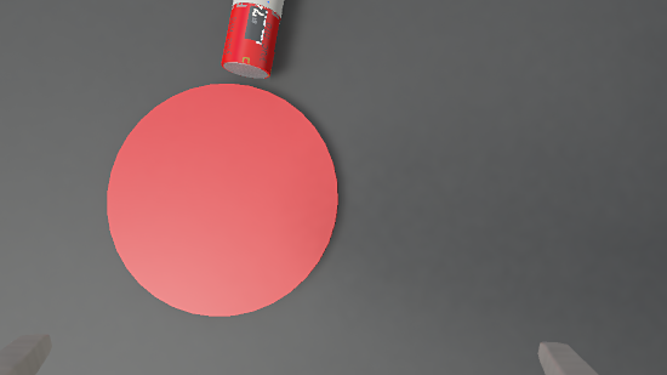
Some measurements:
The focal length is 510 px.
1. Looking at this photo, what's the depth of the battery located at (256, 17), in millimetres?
Roughly 208mm from the viewpoint.
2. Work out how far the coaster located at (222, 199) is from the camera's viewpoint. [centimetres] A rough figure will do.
I'd estimate 22cm.
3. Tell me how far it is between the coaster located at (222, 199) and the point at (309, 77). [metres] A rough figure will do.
Around 0.07m, point to point.
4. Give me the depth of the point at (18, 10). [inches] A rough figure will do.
The camera is 9in from the point at (18, 10).
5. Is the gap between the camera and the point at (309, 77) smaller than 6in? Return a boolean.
false
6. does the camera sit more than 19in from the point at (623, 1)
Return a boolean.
false
